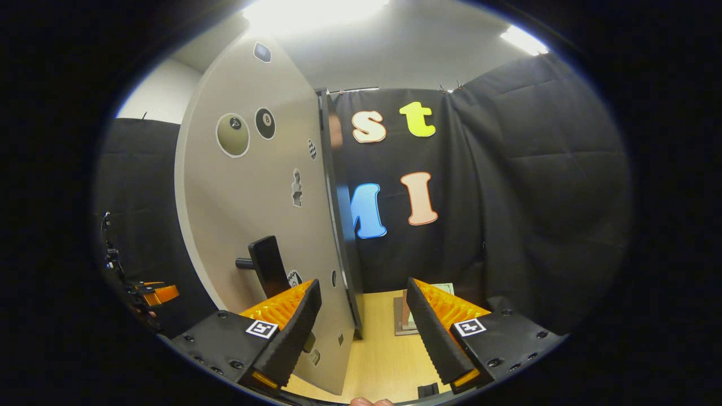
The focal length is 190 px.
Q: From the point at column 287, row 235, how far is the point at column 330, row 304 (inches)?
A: 8.6 inches or so.
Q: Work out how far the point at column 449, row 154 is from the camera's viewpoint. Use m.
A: Its depth is about 0.888 meters.
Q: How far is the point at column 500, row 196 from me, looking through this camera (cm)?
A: Roughly 66.8 centimeters from the viewpoint.
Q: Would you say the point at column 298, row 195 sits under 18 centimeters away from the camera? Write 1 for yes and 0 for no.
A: 0
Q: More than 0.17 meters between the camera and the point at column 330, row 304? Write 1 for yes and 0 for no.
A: 1
